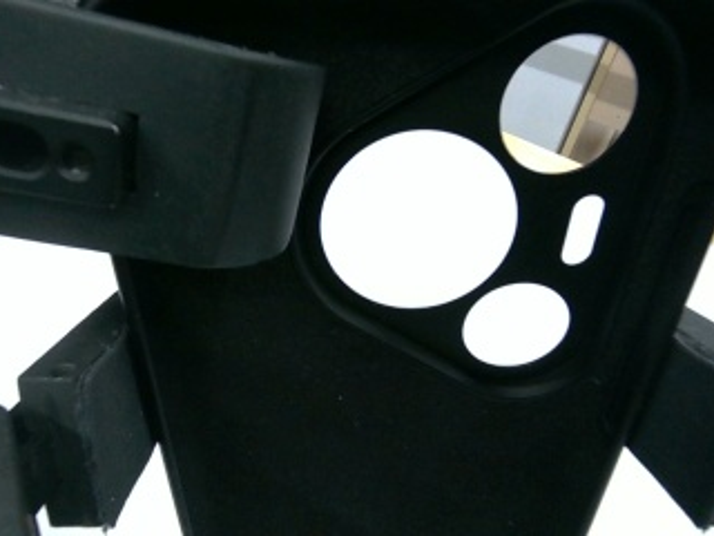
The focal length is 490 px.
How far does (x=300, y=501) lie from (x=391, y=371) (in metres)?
0.031

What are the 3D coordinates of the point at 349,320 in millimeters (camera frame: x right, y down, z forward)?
(-1, 8, 72)

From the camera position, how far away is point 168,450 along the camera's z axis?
0.080 metres

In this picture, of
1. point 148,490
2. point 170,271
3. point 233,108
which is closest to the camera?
point 233,108

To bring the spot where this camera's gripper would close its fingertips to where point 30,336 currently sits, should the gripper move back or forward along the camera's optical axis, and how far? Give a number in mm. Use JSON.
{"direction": "forward", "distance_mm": 126}

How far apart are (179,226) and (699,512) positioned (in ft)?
0.266

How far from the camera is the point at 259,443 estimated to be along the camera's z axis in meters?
0.080

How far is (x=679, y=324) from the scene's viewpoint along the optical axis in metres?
0.077

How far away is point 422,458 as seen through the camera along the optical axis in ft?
0.268

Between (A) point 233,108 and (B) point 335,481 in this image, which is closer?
(A) point 233,108

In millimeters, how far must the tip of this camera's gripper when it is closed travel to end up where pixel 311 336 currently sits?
41

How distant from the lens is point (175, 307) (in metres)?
0.071

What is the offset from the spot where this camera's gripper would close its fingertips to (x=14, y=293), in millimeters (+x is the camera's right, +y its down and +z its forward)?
(-192, 8, 144)

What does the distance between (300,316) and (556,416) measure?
4.4 centimetres

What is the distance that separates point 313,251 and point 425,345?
0.076ft

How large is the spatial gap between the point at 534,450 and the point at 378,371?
0.030m

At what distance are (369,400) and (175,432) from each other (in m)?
0.033

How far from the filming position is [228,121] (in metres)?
0.047

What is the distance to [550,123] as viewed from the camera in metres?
1.442

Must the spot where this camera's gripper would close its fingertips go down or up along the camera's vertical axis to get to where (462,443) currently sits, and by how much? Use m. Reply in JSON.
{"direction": "down", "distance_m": 0.022}

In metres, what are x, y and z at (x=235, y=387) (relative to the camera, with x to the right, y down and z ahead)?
(-0.019, 0.019, 0.076)

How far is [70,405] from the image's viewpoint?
0.203ft

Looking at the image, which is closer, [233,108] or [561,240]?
[233,108]

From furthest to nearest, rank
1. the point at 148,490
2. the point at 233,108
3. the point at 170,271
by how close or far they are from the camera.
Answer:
1. the point at 148,490
2. the point at 170,271
3. the point at 233,108

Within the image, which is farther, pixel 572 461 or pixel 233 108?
pixel 572 461

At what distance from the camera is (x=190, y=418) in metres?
0.078

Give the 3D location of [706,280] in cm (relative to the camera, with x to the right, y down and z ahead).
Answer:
(24.8, 0.9, 35.3)
